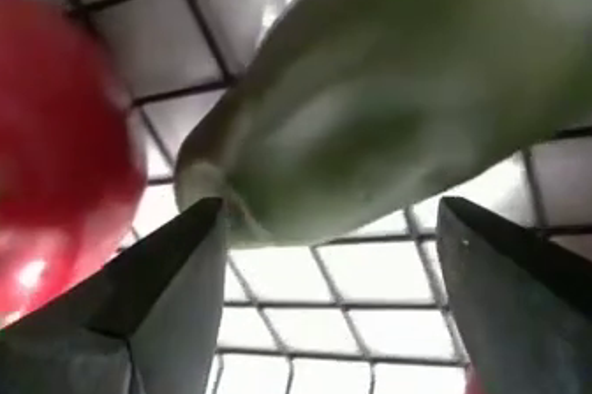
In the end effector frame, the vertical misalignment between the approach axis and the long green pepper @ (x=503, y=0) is 0.04 m up.
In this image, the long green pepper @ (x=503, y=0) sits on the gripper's right.
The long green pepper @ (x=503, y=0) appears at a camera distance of 0.09 m.
